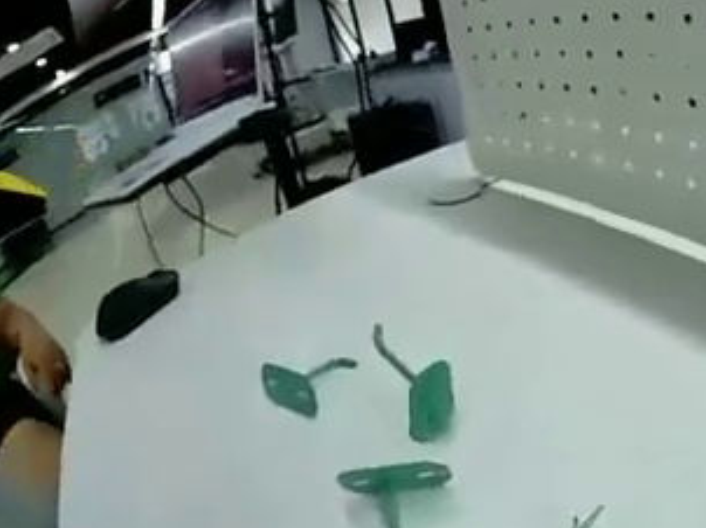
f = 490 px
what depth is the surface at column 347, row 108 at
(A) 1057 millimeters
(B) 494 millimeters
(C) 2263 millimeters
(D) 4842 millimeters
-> D
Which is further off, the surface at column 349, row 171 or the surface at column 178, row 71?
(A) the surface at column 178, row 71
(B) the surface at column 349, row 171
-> B
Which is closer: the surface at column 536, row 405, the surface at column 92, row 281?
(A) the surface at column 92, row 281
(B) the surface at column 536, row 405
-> B
